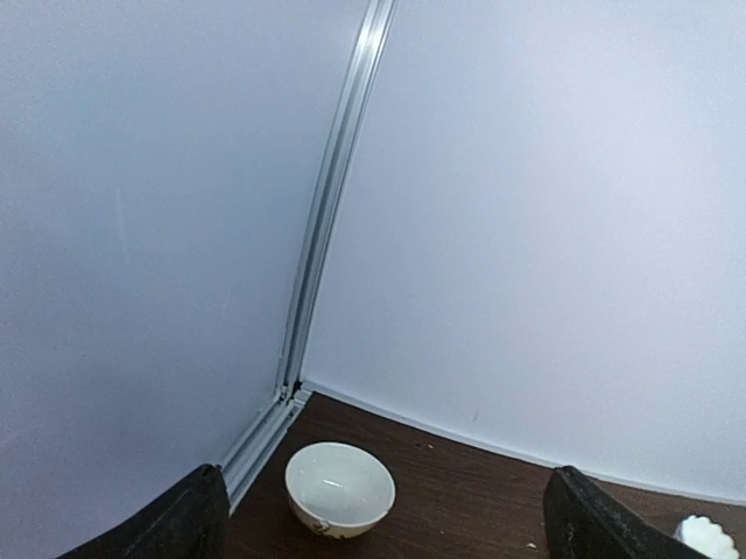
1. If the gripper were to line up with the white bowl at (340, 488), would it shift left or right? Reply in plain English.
With respect to the fingers, the white bowl at (340, 488) is located on the left.
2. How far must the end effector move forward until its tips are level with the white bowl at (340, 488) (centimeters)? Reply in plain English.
The remaining forward travel before the fingers are even with the white bowl at (340, 488) is 21.4 cm.
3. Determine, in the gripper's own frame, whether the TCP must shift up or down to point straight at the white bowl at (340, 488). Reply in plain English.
For pointing at the white bowl at (340, 488), the required vertical shift in the gripper's frame is down.
